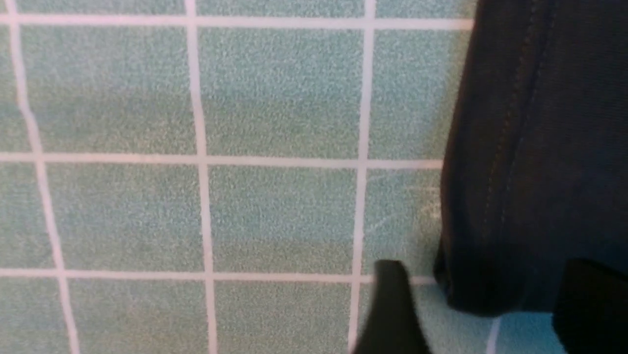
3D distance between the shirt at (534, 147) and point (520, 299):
5.2 cm
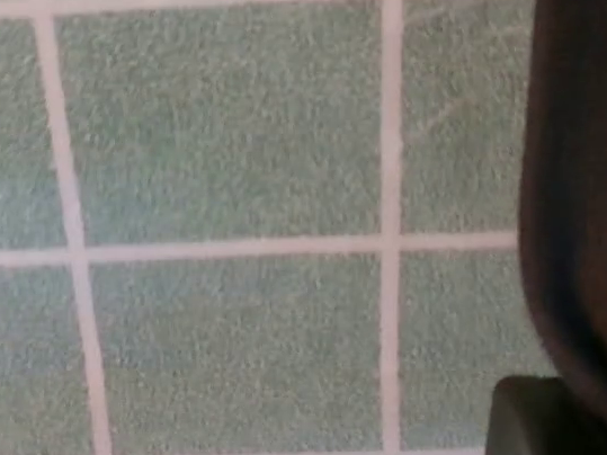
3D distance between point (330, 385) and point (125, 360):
3.4 cm
